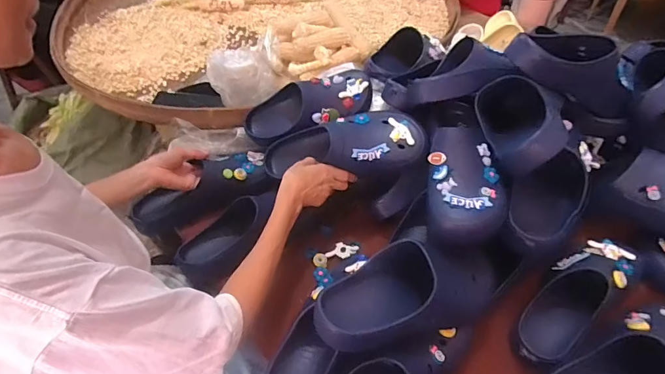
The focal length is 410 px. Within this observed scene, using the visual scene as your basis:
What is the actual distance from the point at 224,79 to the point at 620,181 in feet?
2.504

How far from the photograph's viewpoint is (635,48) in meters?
0.849

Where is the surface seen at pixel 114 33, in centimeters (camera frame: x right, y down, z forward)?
(-64.4, -45.4, 120.7)

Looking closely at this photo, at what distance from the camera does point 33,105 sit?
1.666 m

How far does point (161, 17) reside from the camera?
49.54 inches

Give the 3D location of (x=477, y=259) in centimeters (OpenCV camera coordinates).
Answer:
(20.4, 10.2, 57.6)

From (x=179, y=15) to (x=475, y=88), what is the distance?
3.238 feet

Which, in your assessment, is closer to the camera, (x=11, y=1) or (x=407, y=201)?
(x=11, y=1)

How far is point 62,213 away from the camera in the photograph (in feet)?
1.313

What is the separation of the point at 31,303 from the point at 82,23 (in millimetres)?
1231

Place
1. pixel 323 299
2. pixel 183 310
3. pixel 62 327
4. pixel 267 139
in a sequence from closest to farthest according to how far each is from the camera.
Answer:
pixel 62 327 → pixel 183 310 → pixel 323 299 → pixel 267 139

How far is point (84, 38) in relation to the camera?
119.0 centimetres

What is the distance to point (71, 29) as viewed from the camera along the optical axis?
1218 mm

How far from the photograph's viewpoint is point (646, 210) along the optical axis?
643 millimetres

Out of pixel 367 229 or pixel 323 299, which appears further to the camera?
pixel 367 229

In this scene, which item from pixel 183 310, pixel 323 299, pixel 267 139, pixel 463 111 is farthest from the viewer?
pixel 267 139

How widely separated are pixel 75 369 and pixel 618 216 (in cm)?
79.0

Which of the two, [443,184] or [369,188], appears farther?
[369,188]

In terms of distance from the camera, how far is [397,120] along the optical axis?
2.357 feet

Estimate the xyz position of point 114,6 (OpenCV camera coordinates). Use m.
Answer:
(-0.732, -0.607, 1.372)

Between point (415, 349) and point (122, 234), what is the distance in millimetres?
432

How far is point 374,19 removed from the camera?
123.6 cm

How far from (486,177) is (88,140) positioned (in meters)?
1.541
